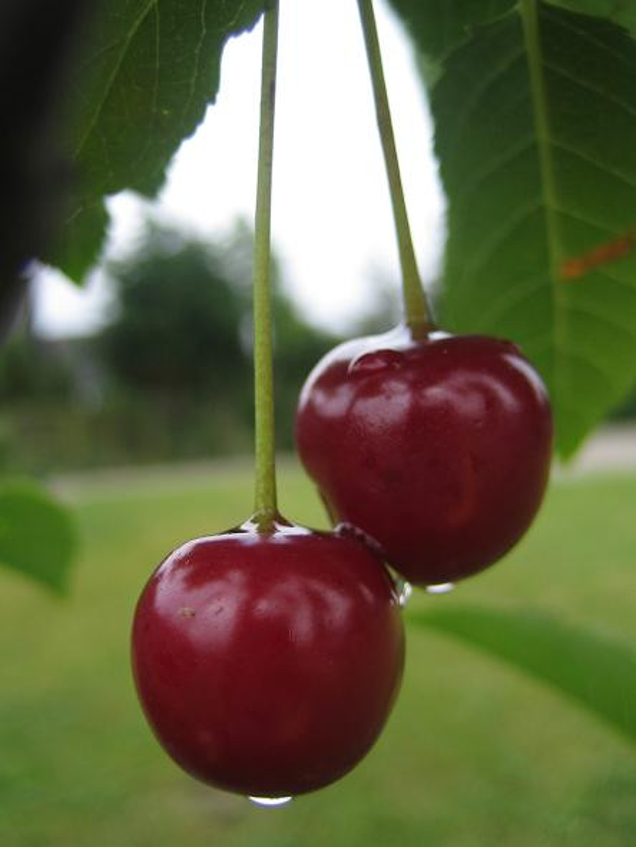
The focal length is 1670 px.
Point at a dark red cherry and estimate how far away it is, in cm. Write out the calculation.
Position in the image: (270, 658)
Edges: (169, 753), (373, 555)
Apparent span = √((373 − 169)² + (753 − 555)²) = 284 px
Real span ≈ 2.3 cm
Distance from the camera = focal length × real span / apparent span = 1670 × 2.3 / 284 = 13.5 cm
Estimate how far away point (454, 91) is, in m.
0.18
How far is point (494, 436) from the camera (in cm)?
14.6
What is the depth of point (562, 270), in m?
0.20
